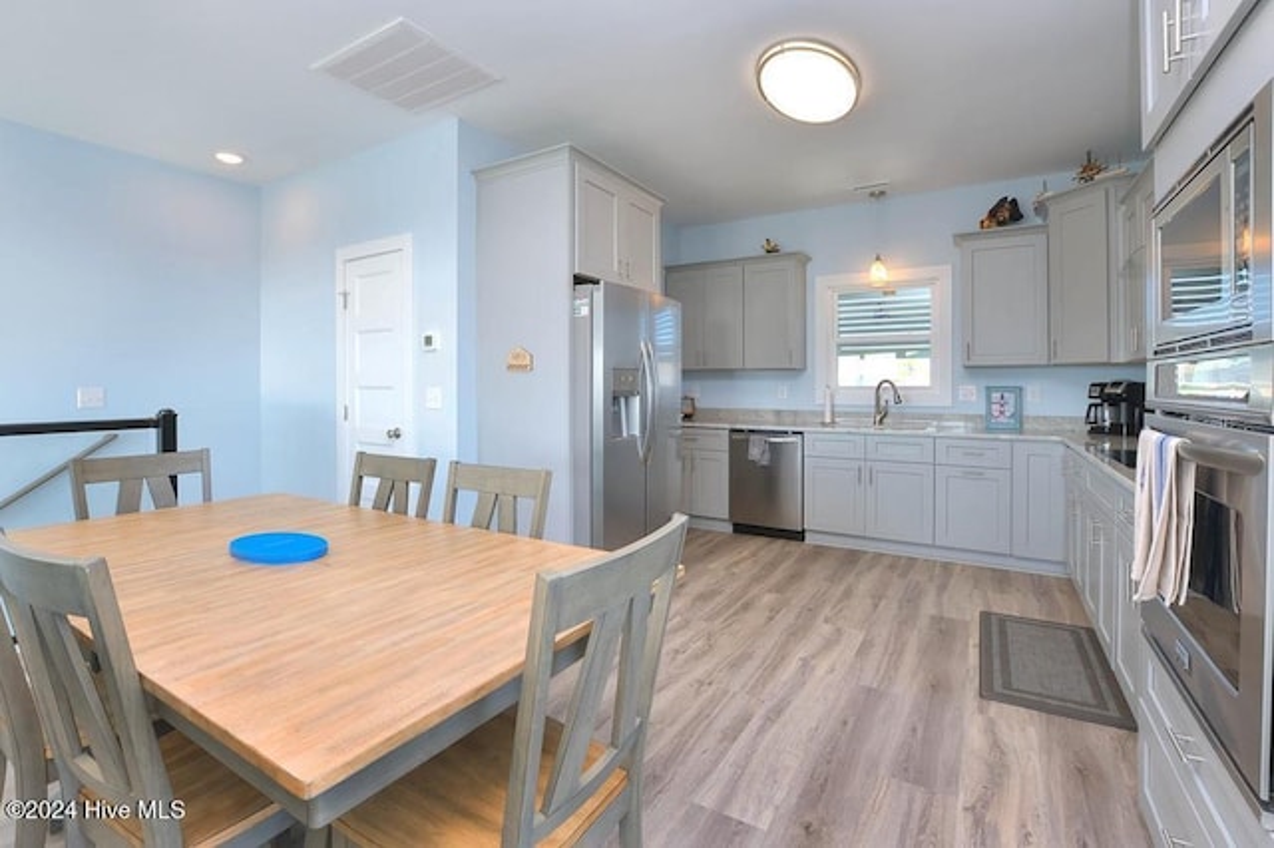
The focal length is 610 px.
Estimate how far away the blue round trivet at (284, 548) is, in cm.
161.4
